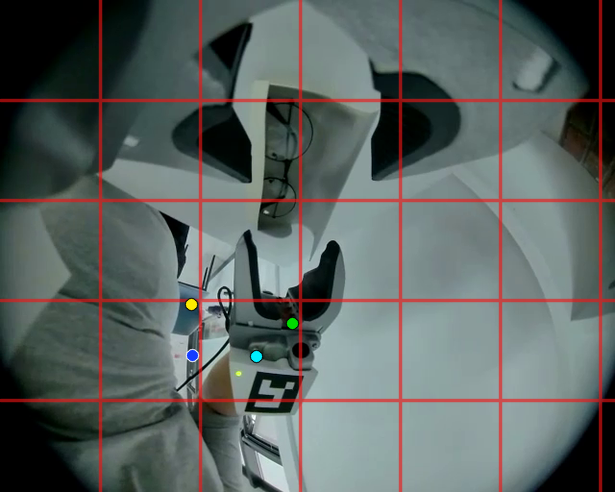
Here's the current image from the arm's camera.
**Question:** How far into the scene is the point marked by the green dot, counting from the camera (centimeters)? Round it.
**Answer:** 16

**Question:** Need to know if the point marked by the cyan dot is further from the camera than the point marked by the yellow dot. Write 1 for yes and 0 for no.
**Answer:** 0

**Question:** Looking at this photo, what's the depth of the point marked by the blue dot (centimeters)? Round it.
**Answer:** 198

